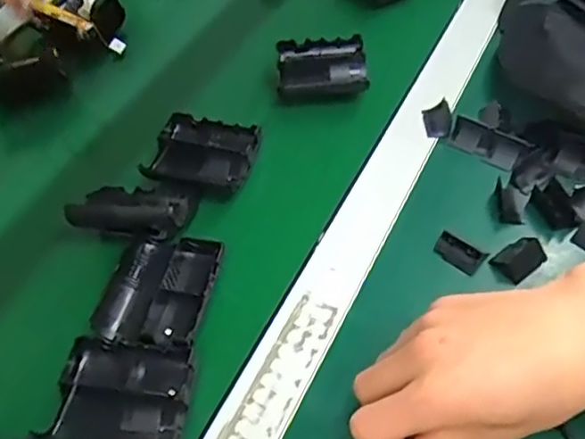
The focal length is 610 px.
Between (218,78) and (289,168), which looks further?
(218,78)

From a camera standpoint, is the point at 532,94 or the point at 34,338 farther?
the point at 34,338

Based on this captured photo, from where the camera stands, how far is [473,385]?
289mm

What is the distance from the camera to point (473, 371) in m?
0.290

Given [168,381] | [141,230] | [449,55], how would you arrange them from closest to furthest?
[168,381], [141,230], [449,55]

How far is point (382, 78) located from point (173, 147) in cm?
26.3

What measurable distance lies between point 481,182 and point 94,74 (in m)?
0.389

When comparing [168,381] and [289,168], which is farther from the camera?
[289,168]

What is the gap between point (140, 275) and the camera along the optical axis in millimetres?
426

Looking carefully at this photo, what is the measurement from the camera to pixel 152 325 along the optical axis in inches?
15.63

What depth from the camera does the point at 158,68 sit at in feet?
2.479

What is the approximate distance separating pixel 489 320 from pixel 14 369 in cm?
72.6

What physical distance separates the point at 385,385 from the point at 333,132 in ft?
0.969

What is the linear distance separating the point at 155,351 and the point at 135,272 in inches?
2.91

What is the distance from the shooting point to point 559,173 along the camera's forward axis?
18.19 inches

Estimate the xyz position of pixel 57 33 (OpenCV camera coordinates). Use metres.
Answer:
(-0.223, -0.177, 0.583)

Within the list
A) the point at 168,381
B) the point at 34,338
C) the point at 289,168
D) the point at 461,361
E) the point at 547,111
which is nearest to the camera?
the point at 461,361

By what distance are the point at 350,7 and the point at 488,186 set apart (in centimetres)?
26.2

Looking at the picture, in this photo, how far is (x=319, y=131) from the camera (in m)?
0.554

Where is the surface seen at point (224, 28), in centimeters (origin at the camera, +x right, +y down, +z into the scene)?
(-8.3, -23.2, 74.4)

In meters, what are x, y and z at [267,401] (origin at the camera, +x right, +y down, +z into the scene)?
(-0.015, 0.110, 0.370)

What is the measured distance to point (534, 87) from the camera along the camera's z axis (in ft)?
1.540

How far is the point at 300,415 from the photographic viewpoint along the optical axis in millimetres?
362
